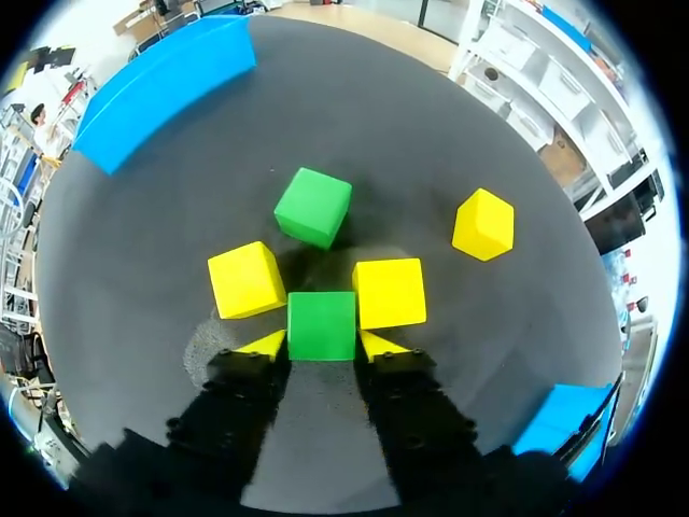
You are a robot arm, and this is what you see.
Question: Estimate the extra distance from the camera to the spot at pixel (356, 126) compared with the green cube near (321, 326).
Answer: Approximately 6.2 cm.

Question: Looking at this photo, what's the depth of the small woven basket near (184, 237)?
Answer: Can't see any small woven basket.

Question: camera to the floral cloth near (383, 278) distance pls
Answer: Not in the image.

Question: Give me the range from the camera to the spot at pixel (313, 276).
Answer: Approximately 12.4 cm.

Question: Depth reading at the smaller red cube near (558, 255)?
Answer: Not visible.

